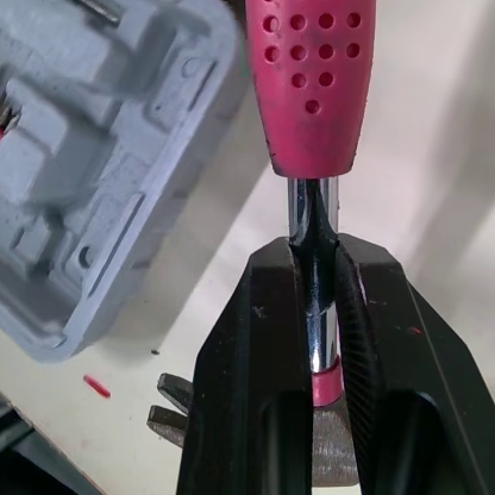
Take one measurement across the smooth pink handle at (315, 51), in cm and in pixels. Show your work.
True span ≈ 2.1 cm
Endpoints: (250, 51), (373, 51)
Apparent span = 373 - 250 = 123 px
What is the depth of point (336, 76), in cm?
7.7
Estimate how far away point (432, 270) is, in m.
0.123
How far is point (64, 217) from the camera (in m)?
0.154
